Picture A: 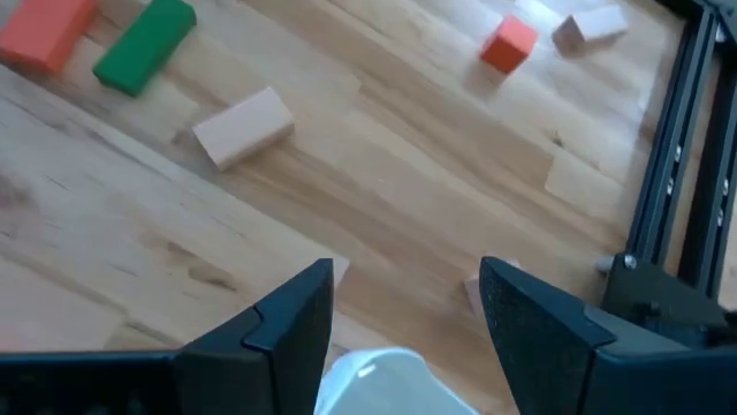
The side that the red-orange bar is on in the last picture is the left.
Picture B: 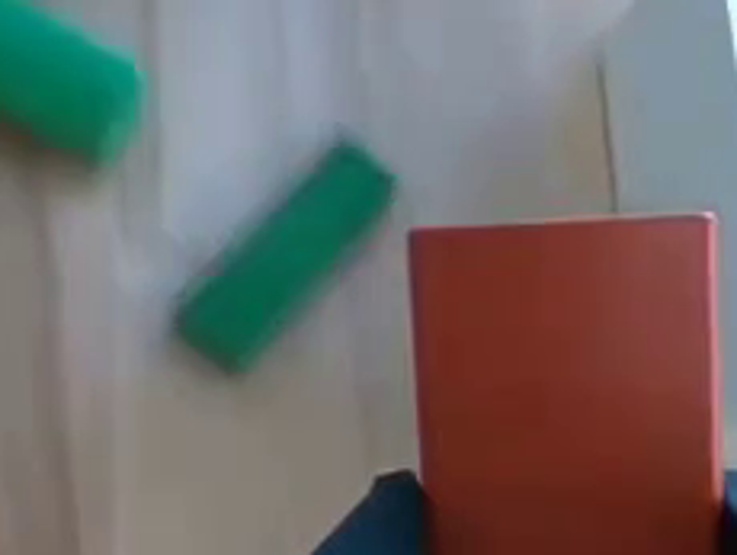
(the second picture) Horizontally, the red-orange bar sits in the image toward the right.
